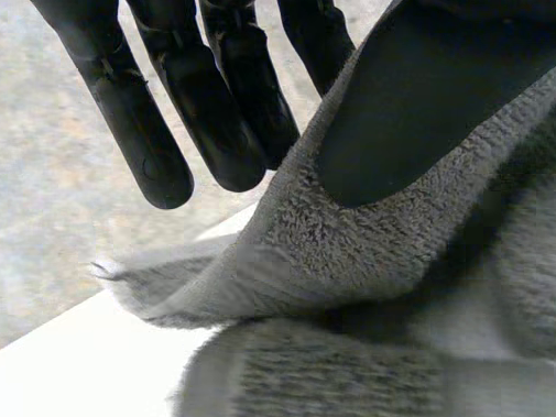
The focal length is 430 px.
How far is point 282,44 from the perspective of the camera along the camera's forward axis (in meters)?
0.59

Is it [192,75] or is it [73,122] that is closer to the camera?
[192,75]

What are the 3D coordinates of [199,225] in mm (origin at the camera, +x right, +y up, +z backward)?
(-104, -22, -580)

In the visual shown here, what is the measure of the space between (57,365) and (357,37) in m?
0.55

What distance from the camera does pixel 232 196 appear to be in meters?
0.59

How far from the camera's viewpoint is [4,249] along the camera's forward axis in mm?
517

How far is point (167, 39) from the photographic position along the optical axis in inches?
4.94

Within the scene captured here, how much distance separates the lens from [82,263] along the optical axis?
54.3cm

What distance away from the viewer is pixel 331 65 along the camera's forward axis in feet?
0.48

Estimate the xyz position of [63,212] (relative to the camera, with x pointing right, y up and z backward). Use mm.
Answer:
(-261, -5, -532)

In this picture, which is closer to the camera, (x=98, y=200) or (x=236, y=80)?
(x=236, y=80)

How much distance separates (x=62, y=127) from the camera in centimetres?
52.2

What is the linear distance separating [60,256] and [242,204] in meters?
0.23

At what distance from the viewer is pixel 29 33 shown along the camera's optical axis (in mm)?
503

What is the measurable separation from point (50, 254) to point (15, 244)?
0.04 meters

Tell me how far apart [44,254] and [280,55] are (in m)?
0.40

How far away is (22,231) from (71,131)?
0.13 m

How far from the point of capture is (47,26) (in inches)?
20.00

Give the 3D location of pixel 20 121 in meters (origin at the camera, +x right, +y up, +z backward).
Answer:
(-0.302, 0.102, -0.509)
